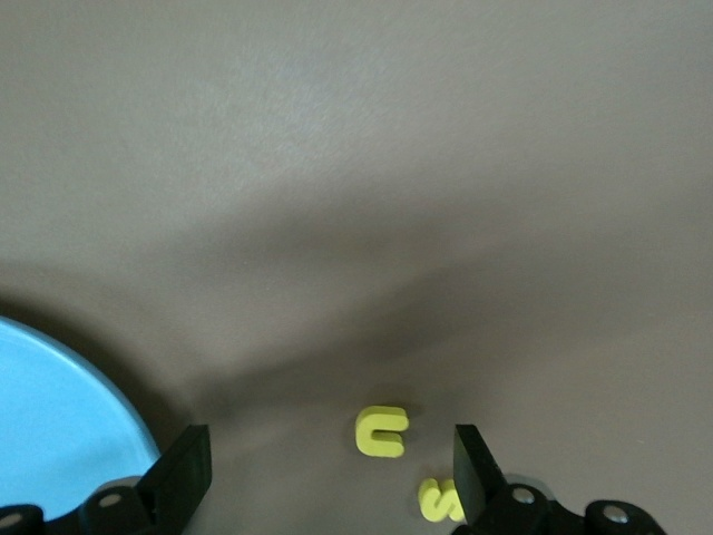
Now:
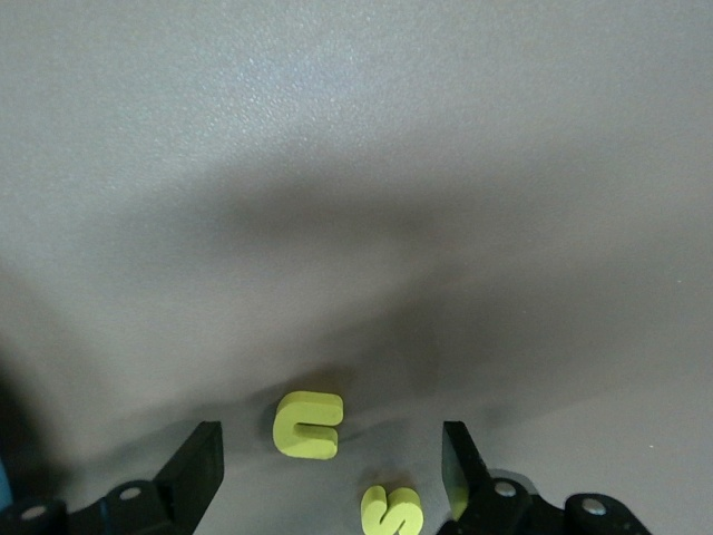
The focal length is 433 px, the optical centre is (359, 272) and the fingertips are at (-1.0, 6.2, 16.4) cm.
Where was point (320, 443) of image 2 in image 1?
[390, 444]
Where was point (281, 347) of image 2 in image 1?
[352, 368]
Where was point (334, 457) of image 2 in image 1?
[402, 455]
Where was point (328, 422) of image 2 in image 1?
[397, 429]
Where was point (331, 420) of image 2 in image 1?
[399, 427]
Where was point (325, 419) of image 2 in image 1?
[395, 426]
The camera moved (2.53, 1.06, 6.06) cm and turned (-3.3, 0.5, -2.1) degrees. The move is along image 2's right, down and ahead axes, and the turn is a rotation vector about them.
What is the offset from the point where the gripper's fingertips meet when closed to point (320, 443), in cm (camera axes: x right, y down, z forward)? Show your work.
In image 1: (390, 444)
Lens distortion: small
Corrected for the turn = (390, 444) rotated by (3.3, -0.5, 2.1) degrees = (380, 417)
Parallax in x = 380 - 320 = 60 px
Pixels from centre = 380 - 359 = 21 px
Depth = (focal length · move right - pixels from centre · move ahead) / parallax = (433 · 2.53 - 21 · 6.06) / 60 = (1095.49 - 127.26) / 60 = 968.23 / 60 = 16.1 cm
Right of the camera = (x - centre x) · depth / focal length = (320 - 359) · 16.1 / 433 = -1.5 cm
Down from the camera = (y - centre y) · depth / focal length = (443 - 272) · 16.1 / 433 = 6.4 cm
Offset = (right, down, depth) - fingertips = (-1.5, 6.4, 16.1) - (-1.0, 6.2, 16.4) = (-0.5, 0.2, -0.3) cm
Would the fingertips close on that exact spot? yes
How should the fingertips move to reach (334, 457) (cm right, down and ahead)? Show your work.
In image 1: (402, 455)
Lens distortion: small
Corrected for the turn = (402, 455) rotated by (3.3, -0.5, 2.1) degrees = (391, 427)
Parallax in x = 391 - 334 = 57 px
Pixels from centre = 391 - 359 = 32 px
Depth = (focal length · move right - pixels from centre · move ahead) / parallax = (433 · 2.53 - 32 · 6.06) / 57 = (1095.49 - 193.92) / 57 = 901.57 / 57 = 15.8 cm
Right of the camera = (x - centre x) · depth / focal length = (334 - 359) · 15.8 / 433 = -0.9 cm
Down from the camera = (y - centre y) · depth / focal length = (457 - 272) · 15.8 / 433 = 6.8 cm
Offset = (right, down, depth) - fingertips = (-0.9, 6.8, 15.8) - (-1.0, 6.2, 16.4) = (0.1, 0.6, -0.6) cm
Would the fingertips close on that exact spot? yes
